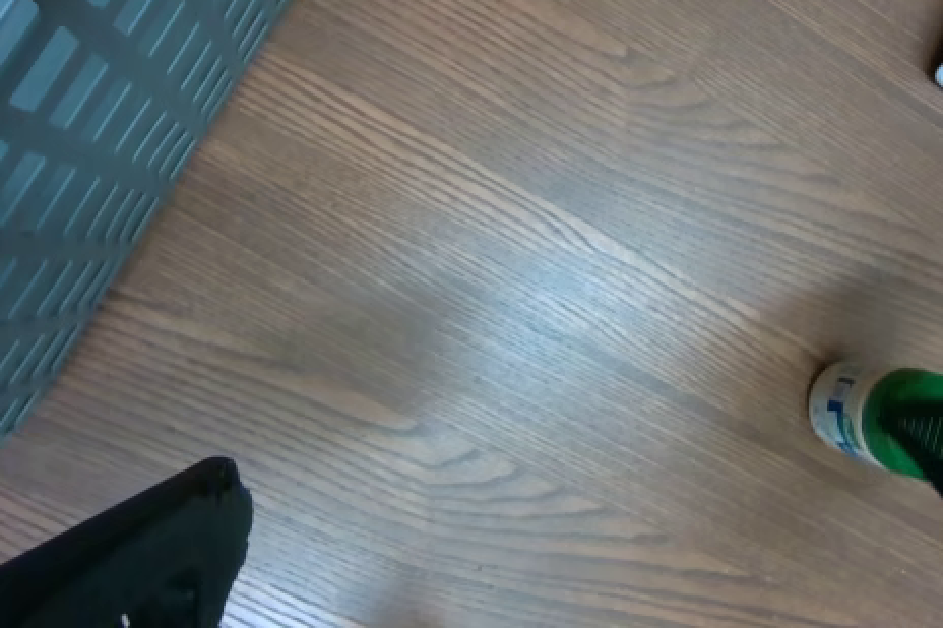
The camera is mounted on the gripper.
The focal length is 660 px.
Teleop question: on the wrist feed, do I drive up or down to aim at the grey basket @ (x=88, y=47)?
Up
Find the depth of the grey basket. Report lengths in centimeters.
19.9 cm
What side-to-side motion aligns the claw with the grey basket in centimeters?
Left: 14.5 cm
